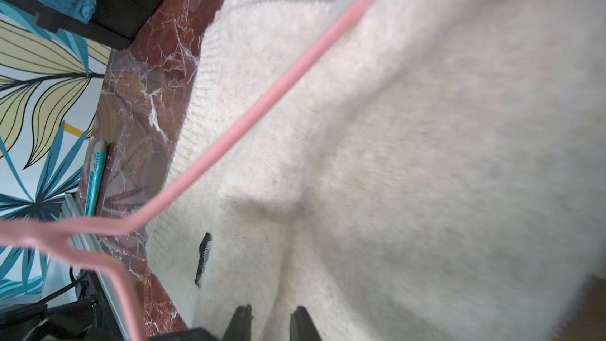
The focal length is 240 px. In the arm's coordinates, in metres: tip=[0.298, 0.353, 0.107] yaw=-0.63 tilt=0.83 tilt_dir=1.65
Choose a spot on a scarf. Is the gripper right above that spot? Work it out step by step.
Scarf: pixel (415, 155)
Where the gripper would land: (329, 283)
Gap right in the image: about 0.049 m
Gap up in the image: about 0.063 m
Image right, in the arm's axes = (cos(yaw), sin(yaw)) = (cos(-0.63), sin(-0.63)) = (0.808, -0.589)
Image up, in the arm's axes = (-sin(yaw), cos(yaw)) = (0.589, 0.808)
Move = gap right * image right + gap up * image up = 0.049 * (0.808, -0.589) + 0.063 * (0.589, 0.808) = (0.077, 0.022) m
Target = tip + move = (0.298, 0.353) + (0.077, 0.022) = (0.375, 0.375) m
Length of the move = sqrt(0.077^2 + 0.022^2) = 0.080 m
Lined up (within 0.02 m)? 0.080 >= 0.02, so no
